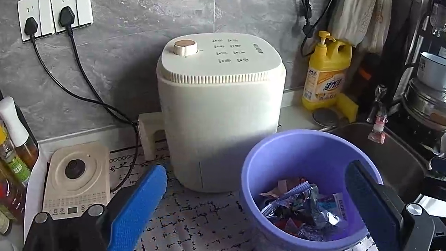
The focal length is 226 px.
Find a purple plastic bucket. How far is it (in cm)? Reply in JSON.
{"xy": [291, 152], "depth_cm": 35.0}
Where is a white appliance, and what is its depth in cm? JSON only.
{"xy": [218, 115], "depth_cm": 30.8}
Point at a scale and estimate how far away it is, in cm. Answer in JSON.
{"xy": [75, 181], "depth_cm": 33.8}
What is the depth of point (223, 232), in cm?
34.5
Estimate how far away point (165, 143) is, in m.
0.511
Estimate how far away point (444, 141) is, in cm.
53.6
